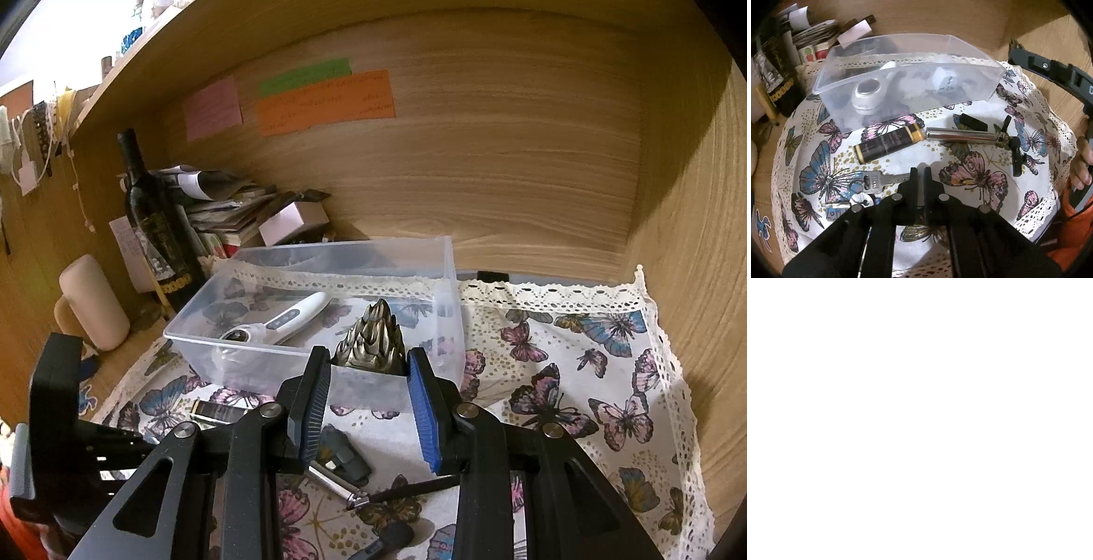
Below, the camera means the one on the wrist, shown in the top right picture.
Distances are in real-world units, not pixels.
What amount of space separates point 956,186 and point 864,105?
0.423ft

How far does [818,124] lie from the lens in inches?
5.77

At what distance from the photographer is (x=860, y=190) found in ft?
0.373

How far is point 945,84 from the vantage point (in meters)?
0.151

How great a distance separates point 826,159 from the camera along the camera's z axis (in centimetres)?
12.2

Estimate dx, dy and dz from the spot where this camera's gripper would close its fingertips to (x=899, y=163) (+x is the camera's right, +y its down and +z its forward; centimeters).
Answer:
(-2.4, -0.8, 0.6)

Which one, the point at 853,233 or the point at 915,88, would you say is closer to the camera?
the point at 853,233

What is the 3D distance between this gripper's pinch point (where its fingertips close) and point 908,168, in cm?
1.4

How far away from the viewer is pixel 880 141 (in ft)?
0.447

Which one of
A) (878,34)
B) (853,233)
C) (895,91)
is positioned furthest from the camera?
(878,34)

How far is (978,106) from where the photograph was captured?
0.677ft

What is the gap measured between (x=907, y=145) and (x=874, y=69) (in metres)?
0.194

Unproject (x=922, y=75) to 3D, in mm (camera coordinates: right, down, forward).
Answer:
(1, -65, 125)

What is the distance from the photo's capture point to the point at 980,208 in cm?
6.3

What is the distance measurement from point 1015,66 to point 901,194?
462 mm

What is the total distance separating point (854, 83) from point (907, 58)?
20.9 cm

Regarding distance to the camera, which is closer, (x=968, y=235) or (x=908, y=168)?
(x=968, y=235)

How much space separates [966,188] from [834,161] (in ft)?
0.489

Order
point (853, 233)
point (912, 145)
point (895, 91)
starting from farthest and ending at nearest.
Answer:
point (912, 145) > point (895, 91) > point (853, 233)

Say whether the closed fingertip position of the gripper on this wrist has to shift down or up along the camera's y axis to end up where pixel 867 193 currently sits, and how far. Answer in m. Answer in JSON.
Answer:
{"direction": "down", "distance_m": 0.020}

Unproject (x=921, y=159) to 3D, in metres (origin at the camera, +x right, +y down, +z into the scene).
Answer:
(-0.001, 0.024, 0.142)

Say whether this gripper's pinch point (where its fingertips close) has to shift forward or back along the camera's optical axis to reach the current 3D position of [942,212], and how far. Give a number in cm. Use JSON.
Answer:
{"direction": "back", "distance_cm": 6.1}

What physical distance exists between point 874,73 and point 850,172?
0.101 meters

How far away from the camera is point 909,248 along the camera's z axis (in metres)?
0.088

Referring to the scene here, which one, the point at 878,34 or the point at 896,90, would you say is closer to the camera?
the point at 896,90

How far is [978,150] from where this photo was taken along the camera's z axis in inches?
6.20

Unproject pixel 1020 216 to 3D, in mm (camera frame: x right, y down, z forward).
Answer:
(123, 98, 107)
